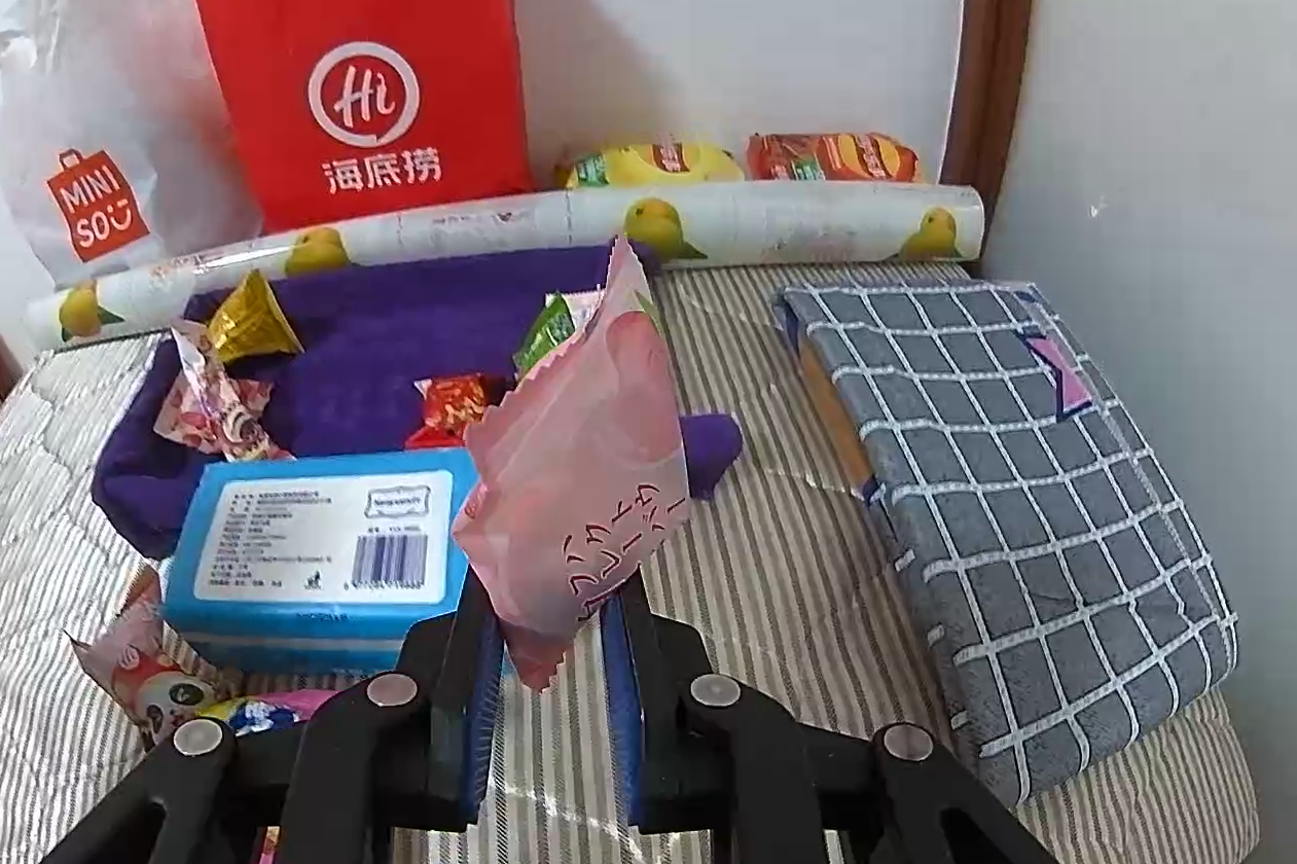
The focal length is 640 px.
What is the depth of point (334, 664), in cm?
25.4
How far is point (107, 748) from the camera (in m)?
0.226
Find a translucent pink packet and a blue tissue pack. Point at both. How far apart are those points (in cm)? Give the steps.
Translucent pink packet: pixel (583, 486), depth ≈ 9.2 cm
Blue tissue pack: pixel (303, 564), depth ≈ 24.1 cm
Offset in the image plane ≈ 11.9 cm
Depth offset = 24.1 - 9.2 = 14.9 cm
Straight-line distance = √(offset in the image plane² + depth offset²) = √(11.9² + 14.9²) = 19.1 cm
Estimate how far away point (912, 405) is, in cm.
31.1
